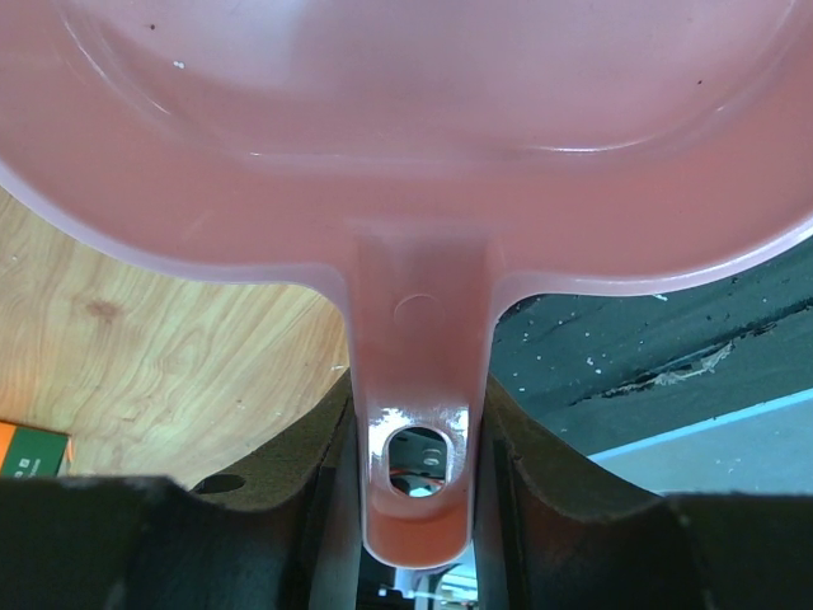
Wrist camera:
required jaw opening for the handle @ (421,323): 2.5 cm
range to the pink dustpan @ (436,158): 11.8 cm
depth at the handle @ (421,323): 10.3 cm
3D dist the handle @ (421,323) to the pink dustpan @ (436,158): 3.8 cm
